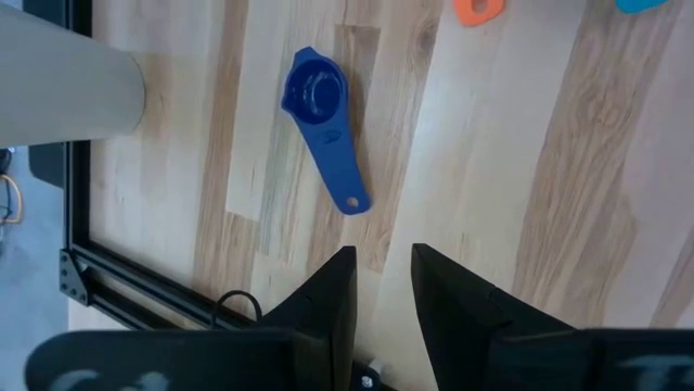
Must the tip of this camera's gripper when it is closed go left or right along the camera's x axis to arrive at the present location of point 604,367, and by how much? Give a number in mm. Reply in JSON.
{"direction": "right", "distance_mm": 16}

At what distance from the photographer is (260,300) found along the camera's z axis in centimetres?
35.2

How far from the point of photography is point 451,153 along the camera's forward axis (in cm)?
25.6

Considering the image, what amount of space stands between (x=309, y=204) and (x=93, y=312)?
0.39 meters

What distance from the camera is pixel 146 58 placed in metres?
0.37

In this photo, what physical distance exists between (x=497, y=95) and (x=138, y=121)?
0.37 metres

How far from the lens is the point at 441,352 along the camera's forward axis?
8.0 cm

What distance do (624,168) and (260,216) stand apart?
285 mm

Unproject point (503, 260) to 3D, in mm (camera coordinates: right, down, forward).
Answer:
(110, 44, 251)

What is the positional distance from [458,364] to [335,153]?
8.63 inches

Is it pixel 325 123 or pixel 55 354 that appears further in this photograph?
pixel 325 123

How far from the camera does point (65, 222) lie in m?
0.44

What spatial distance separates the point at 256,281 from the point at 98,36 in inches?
13.33

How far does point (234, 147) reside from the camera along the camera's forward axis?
33.9cm

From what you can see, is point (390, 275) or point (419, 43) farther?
point (390, 275)

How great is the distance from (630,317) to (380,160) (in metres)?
0.20

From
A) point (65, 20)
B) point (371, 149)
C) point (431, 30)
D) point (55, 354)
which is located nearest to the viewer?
point (55, 354)

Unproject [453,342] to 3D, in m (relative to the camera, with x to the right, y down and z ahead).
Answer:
(0.022, 0.030, 0.073)

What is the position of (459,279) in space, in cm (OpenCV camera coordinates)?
(2.5, 1.8, 8.0)

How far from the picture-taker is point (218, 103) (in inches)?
13.42

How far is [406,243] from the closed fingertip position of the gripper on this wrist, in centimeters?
17.5

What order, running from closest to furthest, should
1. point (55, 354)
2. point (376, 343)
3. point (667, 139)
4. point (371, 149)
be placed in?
point (55, 354) → point (667, 139) → point (371, 149) → point (376, 343)

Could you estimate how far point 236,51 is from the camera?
324 mm

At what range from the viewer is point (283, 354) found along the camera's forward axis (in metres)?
0.04

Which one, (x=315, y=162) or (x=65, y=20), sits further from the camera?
(x=65, y=20)

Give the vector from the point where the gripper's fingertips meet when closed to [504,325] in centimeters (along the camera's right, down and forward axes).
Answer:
(1.6, 0.2, -5.0)

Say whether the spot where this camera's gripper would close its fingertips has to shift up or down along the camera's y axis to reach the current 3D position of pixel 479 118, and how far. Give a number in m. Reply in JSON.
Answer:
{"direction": "up", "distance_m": 0.075}
